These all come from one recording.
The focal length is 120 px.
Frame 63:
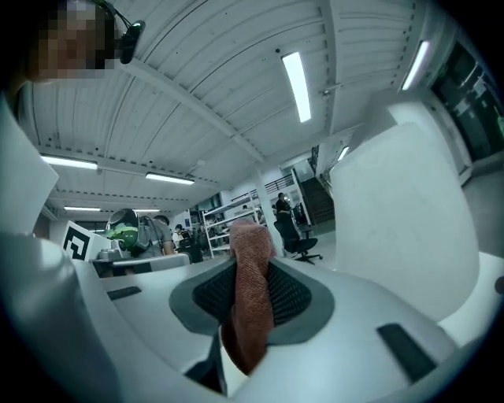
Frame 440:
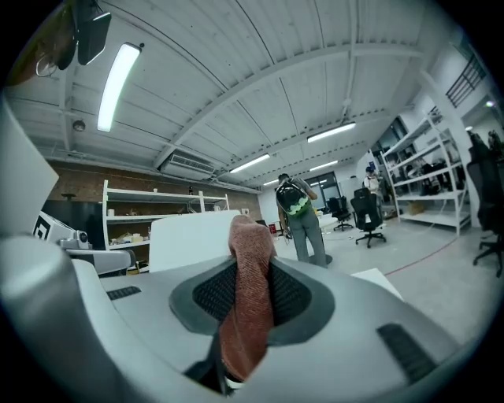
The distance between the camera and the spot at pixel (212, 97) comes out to 1.42 meters.
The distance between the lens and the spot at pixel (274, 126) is 2.35 meters.
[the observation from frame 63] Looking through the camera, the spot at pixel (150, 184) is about 2.77 meters away.
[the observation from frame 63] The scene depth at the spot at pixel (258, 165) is 3.54 meters.
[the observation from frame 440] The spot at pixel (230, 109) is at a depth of 1.72 meters.
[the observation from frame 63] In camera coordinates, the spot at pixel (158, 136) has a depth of 1.63 meters.
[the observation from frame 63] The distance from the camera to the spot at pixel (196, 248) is 2.17 meters.
